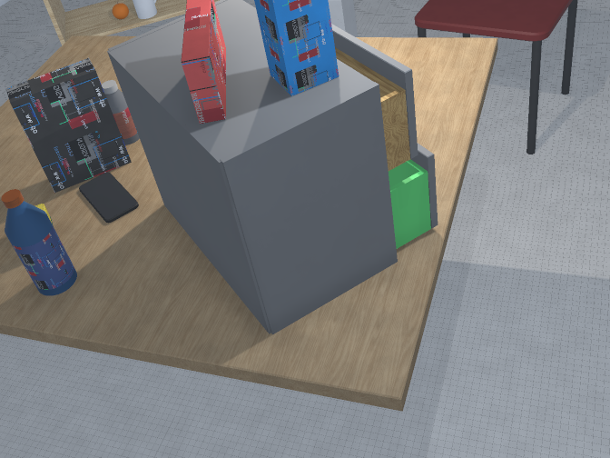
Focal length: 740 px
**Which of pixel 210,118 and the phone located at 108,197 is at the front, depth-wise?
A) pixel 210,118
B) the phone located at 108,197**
A) pixel 210,118

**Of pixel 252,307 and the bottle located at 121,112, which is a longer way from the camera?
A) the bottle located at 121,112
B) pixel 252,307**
A) the bottle located at 121,112

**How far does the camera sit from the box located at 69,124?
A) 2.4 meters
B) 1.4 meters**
B) 1.4 meters

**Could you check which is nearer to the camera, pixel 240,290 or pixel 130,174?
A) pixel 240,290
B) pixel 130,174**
A) pixel 240,290

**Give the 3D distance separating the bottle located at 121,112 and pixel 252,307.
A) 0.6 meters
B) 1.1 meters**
A) 0.6 meters

